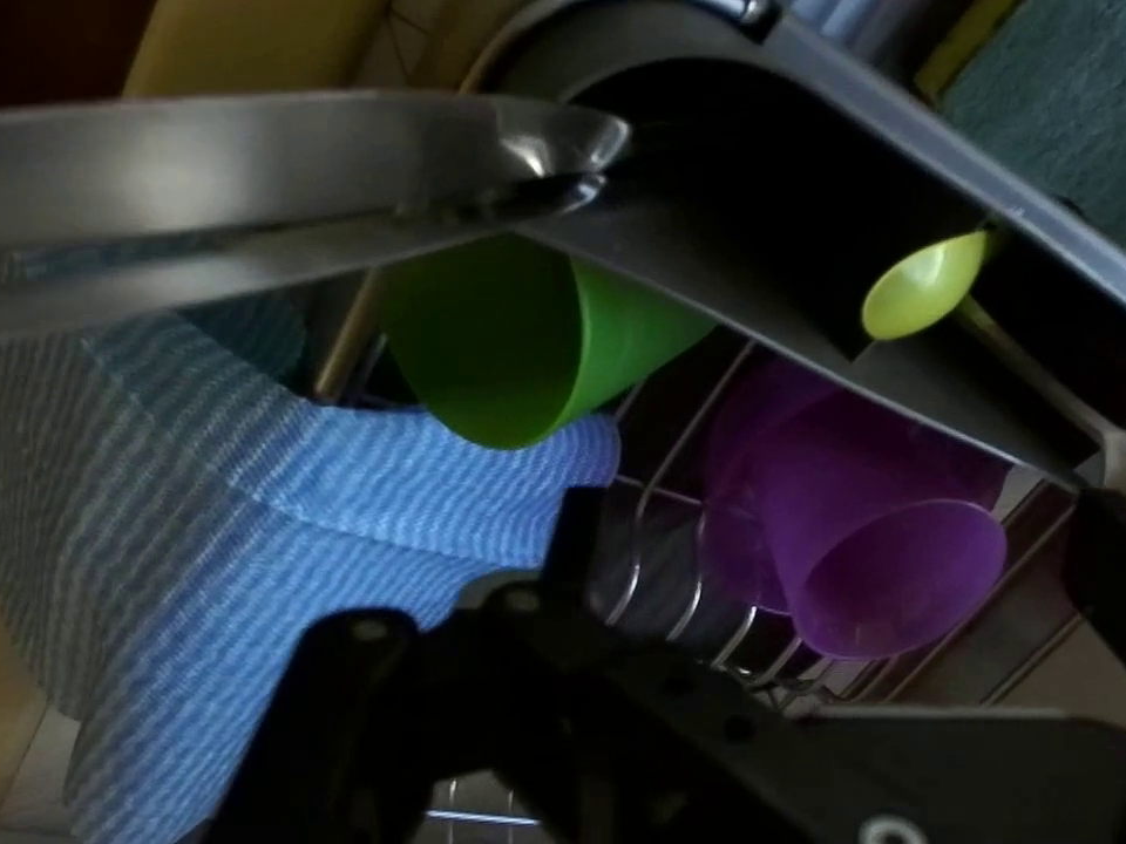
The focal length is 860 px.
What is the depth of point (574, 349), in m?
0.203
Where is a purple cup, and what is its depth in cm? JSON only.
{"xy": [849, 529], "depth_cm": 26.9}
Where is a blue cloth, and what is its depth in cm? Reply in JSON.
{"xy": [198, 511], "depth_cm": 22.2}
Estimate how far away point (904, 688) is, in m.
0.437
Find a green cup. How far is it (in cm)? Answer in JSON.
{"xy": [527, 335], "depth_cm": 21.3}
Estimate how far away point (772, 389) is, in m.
0.307
